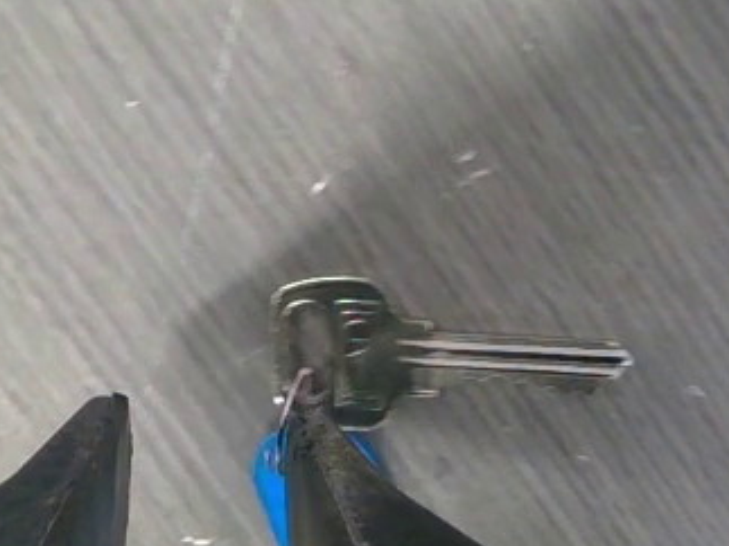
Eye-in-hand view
Distance of the point at (21, 508) from the lens?
approx. 96 millimetres

Distance of the point at (217, 253) from the lens?
approx. 156 millimetres

Distance of the point at (675, 432) from the lens?
approx. 147 millimetres

Distance of the point at (520, 316) from the lens?
approx. 147 millimetres

